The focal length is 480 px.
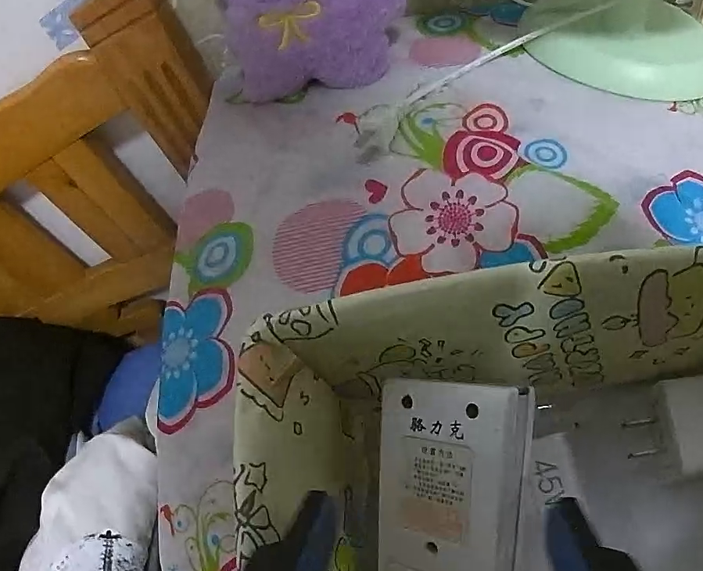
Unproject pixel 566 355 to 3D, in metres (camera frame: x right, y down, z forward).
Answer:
(0.071, 0.022, 0.146)

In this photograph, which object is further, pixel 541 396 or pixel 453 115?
pixel 453 115

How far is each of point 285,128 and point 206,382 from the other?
0.636 feet

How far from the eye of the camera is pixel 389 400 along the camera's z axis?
5.86 inches

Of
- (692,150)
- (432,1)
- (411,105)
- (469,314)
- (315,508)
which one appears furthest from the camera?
(432,1)

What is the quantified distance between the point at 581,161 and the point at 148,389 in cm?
57.9

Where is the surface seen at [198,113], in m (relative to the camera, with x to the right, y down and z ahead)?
(-0.147, -0.165, 0.418)

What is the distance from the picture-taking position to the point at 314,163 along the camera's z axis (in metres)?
0.312

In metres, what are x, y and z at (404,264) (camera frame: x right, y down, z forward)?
(0.027, -0.011, 0.250)

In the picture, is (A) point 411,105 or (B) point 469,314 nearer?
(B) point 469,314

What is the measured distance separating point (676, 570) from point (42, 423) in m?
0.693

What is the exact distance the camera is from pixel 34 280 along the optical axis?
595 millimetres

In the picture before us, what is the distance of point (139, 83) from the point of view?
0.379 meters

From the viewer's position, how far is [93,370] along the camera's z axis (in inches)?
25.14

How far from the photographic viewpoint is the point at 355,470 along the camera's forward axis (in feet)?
0.558

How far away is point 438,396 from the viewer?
0.448ft

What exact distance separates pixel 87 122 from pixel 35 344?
0.391m

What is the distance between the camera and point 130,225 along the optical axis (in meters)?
0.543

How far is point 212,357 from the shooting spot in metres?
0.255

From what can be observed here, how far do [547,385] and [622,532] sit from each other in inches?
2.69

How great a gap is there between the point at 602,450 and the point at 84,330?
29.68 inches

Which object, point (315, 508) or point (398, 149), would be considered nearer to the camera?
point (315, 508)

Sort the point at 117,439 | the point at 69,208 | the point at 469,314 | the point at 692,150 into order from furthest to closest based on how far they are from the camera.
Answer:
the point at 69,208 → the point at 117,439 → the point at 692,150 → the point at 469,314
